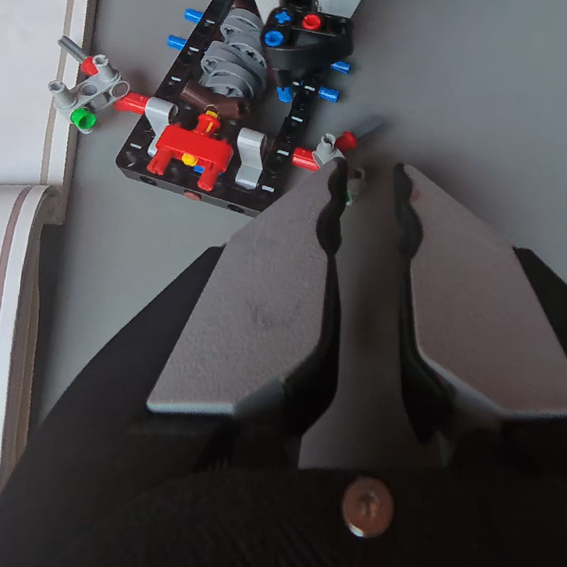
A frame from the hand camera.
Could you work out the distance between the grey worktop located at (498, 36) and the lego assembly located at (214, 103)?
14.2 cm
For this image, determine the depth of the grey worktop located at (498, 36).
17.6 cm
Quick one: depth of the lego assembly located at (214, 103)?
14.5 cm
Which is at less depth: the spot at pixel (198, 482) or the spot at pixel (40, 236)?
the spot at pixel (198, 482)
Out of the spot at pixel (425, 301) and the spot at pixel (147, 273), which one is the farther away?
the spot at pixel (147, 273)
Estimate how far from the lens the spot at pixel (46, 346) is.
16.0 cm
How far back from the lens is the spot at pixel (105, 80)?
15.7 cm
